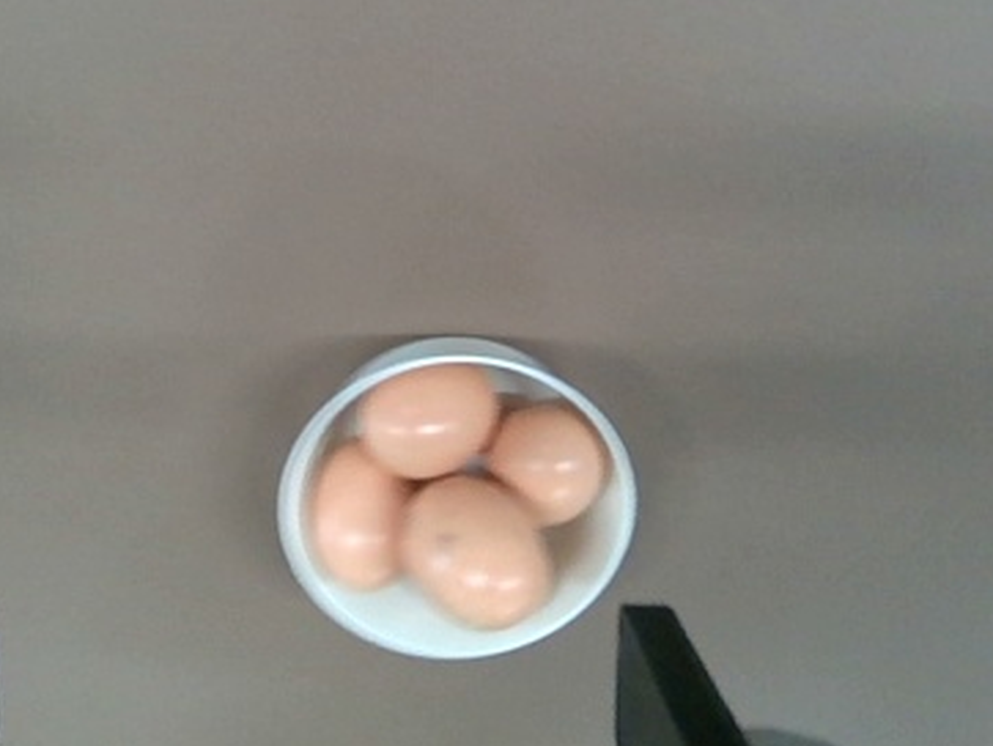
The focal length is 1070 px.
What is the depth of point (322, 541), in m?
0.36
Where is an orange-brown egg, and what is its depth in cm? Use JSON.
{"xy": [547, 453], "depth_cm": 35.5}
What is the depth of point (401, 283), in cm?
38.6
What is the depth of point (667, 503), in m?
0.41
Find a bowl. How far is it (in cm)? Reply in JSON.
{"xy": [393, 618], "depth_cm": 37.4}
